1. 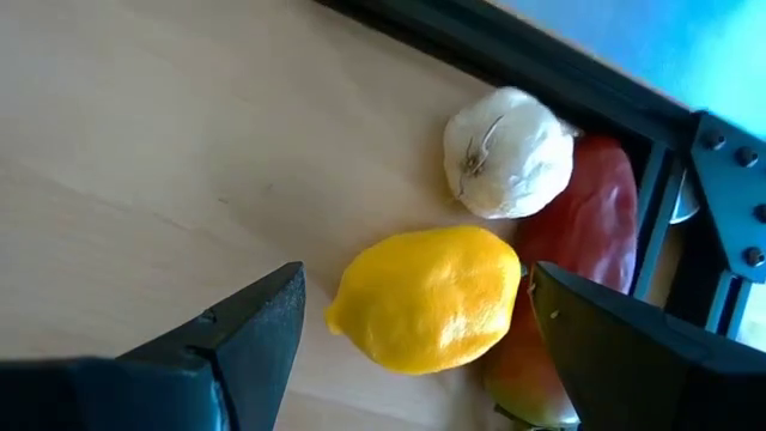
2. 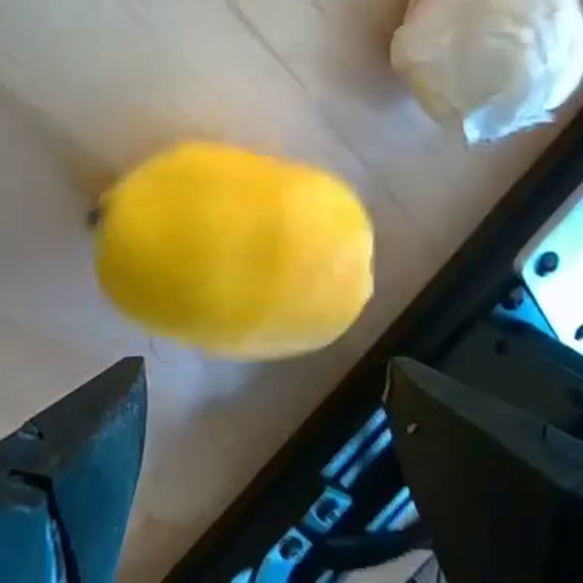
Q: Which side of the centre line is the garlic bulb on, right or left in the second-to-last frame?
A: right
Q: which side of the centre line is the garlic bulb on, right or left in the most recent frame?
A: right
